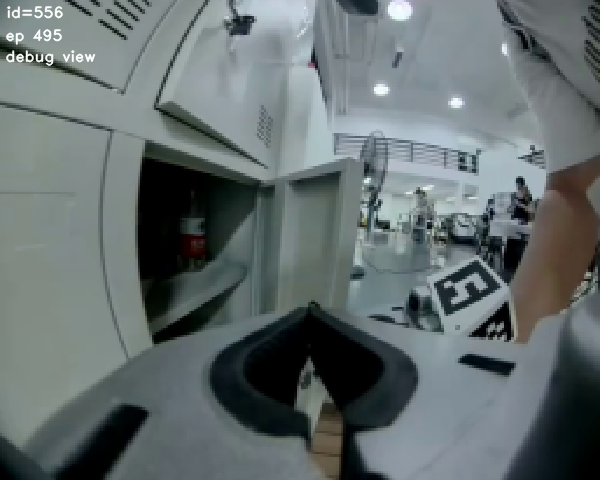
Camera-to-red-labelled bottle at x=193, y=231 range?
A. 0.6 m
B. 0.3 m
B.
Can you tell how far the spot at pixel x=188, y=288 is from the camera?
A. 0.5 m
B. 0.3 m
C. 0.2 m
B.
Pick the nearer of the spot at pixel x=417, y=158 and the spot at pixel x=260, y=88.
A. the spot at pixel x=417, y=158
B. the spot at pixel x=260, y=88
B.
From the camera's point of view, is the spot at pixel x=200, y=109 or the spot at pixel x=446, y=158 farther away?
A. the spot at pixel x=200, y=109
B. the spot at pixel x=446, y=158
B.
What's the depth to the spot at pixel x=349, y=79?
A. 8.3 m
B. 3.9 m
B.
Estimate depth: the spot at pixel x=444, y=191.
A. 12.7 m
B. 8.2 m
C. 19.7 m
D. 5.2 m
D.
